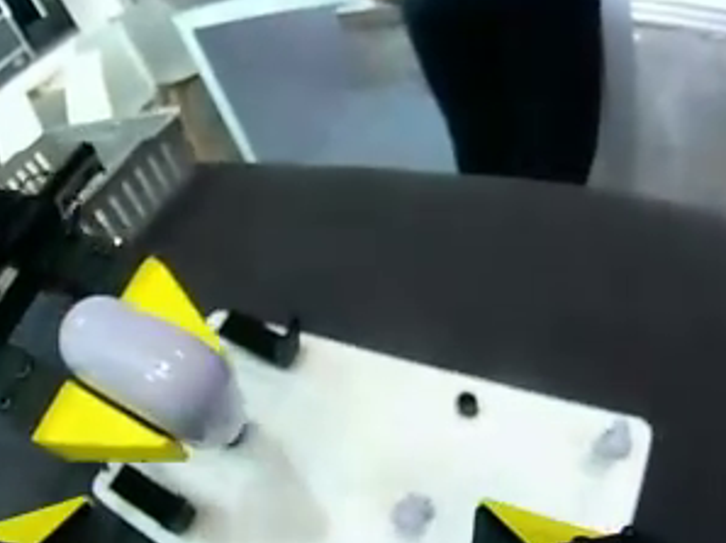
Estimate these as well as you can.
the surface at (398, 398) compared to the case at (152, 373), nearer - The case at (152, 373)
nearer the camera, the board at (510, 466) or the surface at (230, 140) - The board at (510, 466)
depth difference (the surface at (20, 3) farther than the surface at (644, 290)) - 145 in
distance the board at (510, 466) to the surface at (230, 140) - 89 in
the surface at (551, 349) z distance from camera - 11 in
